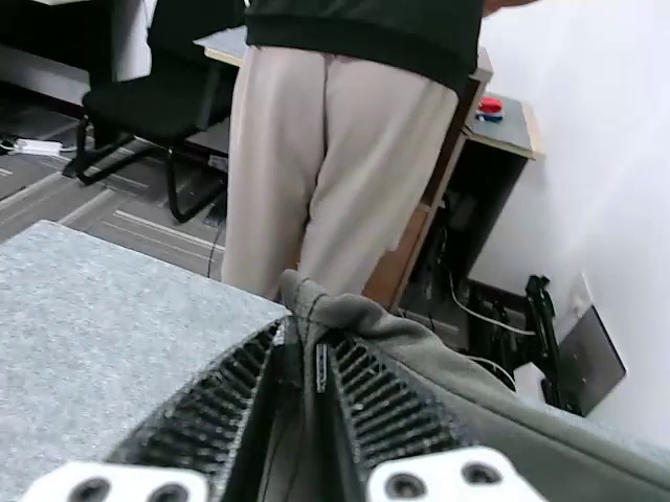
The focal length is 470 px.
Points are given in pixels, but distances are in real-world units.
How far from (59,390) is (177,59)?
176.9cm

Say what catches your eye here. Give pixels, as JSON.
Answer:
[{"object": "shirt", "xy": [419, 366]}]

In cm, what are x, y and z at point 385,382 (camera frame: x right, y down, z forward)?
(1.3, 3.0, 10.2)

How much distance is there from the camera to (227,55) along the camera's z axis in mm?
1524

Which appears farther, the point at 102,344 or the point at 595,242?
the point at 595,242

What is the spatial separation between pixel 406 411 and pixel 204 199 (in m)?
2.000

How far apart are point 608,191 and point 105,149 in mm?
1938

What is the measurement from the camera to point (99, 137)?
2.126m

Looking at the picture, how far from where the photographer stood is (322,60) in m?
0.701

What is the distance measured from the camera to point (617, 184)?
122.4cm

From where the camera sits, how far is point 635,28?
3.658 feet

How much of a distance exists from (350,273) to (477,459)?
2.562 feet

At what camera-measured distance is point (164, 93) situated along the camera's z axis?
6.042ft

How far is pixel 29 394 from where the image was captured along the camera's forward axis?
493mm

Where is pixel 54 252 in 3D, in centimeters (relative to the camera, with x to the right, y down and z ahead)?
(-37.8, 1.2, 67.7)

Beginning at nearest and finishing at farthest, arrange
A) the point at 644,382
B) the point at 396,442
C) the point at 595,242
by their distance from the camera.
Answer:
the point at 396,442, the point at 644,382, the point at 595,242

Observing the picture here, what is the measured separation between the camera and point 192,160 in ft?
7.223
